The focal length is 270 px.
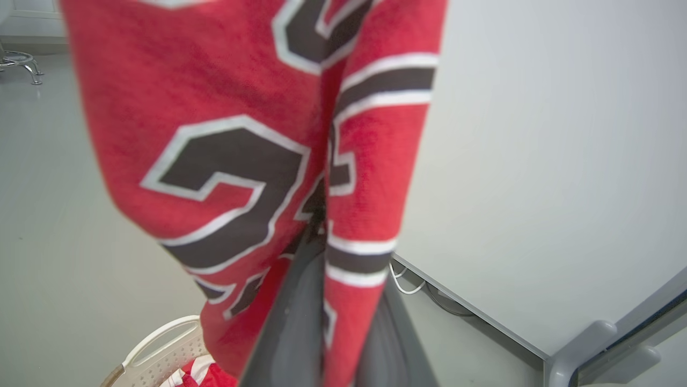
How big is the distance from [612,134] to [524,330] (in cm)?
46.5

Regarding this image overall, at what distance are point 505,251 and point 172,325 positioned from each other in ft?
2.14

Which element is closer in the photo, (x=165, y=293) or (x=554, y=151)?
(x=554, y=151)

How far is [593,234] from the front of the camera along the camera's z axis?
468mm

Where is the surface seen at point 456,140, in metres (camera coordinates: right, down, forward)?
(0.252, -0.112, 0.567)

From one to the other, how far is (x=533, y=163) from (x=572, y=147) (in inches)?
2.57

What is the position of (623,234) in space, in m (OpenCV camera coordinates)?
(0.504, 0.075, 0.440)

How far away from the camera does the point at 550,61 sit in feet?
1.42

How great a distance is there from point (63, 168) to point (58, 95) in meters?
0.38

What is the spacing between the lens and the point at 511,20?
0.45m

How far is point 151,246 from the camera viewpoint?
0.68 metres

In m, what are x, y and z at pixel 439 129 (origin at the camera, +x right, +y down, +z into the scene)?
(0.221, -0.138, 0.582)

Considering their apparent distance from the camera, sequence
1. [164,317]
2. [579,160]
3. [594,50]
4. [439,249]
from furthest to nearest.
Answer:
1. [439,249]
2. [164,317]
3. [579,160]
4. [594,50]

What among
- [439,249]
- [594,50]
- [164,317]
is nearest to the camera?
[594,50]

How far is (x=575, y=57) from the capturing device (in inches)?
16.17

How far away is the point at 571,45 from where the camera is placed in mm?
409

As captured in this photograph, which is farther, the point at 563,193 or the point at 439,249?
the point at 439,249

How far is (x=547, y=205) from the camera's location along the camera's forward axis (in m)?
0.50

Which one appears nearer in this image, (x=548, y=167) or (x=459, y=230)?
(x=548, y=167)

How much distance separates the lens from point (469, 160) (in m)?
0.56

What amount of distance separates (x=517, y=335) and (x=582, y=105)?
53.1 cm

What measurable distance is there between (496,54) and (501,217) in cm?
32.7

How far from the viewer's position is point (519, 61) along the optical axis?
458 millimetres
